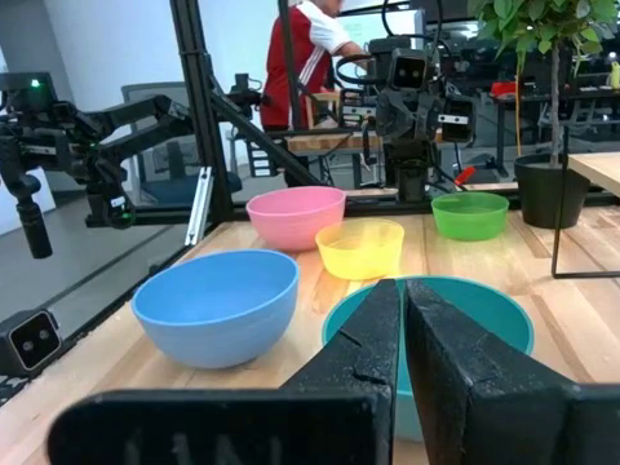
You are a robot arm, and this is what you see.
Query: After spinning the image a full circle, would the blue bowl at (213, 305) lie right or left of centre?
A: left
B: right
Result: A
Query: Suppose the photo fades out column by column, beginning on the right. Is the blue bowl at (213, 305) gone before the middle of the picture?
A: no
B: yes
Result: A
